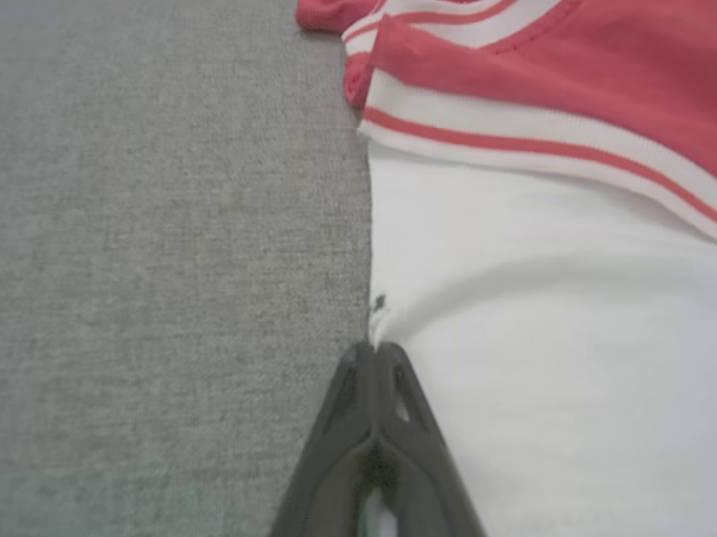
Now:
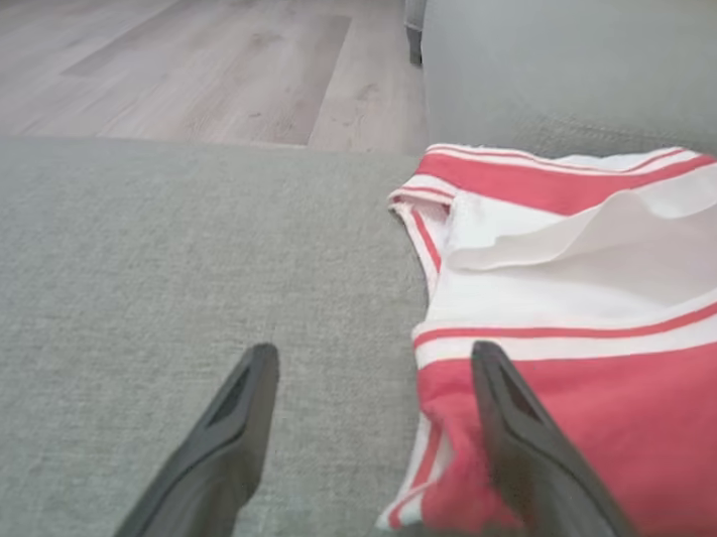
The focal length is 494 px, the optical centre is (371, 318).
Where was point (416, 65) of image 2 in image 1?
out of view
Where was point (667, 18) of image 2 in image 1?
out of view
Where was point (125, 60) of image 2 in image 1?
out of view
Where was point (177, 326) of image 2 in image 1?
out of view
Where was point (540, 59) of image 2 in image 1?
out of view
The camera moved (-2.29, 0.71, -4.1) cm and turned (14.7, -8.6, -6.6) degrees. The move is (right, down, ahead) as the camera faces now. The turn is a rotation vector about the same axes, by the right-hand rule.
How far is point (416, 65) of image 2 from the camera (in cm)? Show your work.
Same point in image 1: out of view, so can't triangulate
Estimated depth ≈ 153.4 cm
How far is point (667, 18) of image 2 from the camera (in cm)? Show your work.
Same point in image 1: out of view, so can't triangulate
Estimated depth ≈ 60.8 cm
